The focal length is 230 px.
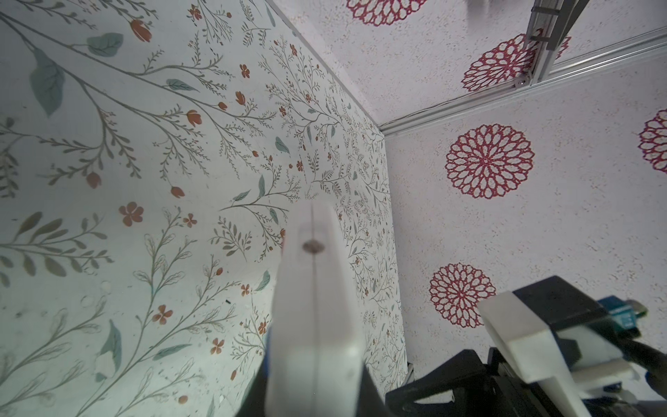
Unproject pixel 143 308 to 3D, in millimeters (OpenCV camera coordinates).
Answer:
(-131, 74, 180)

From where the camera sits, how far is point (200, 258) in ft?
0.729

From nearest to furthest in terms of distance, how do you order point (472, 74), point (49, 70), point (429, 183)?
1. point (49, 70)
2. point (472, 74)
3. point (429, 183)

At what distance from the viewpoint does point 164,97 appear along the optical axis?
0.214m

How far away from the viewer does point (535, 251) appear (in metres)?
0.610

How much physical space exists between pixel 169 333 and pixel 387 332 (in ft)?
1.799

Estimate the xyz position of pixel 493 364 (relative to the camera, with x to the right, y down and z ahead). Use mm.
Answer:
(142, 116, 184)

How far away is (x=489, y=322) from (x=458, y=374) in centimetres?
7.3

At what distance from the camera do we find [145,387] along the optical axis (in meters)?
0.175

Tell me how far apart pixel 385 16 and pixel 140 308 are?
0.576 meters

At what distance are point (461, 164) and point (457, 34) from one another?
1.150 feet

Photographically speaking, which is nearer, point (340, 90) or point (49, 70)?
point (49, 70)

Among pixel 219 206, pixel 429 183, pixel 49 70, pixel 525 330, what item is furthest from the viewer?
pixel 429 183

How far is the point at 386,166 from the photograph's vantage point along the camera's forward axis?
792 millimetres

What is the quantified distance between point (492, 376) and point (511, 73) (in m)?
0.761

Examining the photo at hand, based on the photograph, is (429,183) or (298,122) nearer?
(298,122)

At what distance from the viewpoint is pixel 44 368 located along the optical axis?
136mm

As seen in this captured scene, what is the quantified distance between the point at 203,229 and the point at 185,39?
0.184m

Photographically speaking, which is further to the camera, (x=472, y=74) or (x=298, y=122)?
(x=472, y=74)

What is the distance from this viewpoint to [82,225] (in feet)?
0.518

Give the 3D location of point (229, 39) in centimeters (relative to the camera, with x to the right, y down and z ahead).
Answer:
(-10.3, -19.3, 28.8)

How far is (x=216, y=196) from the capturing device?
0.803ft

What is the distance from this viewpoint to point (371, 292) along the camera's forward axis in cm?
54.3
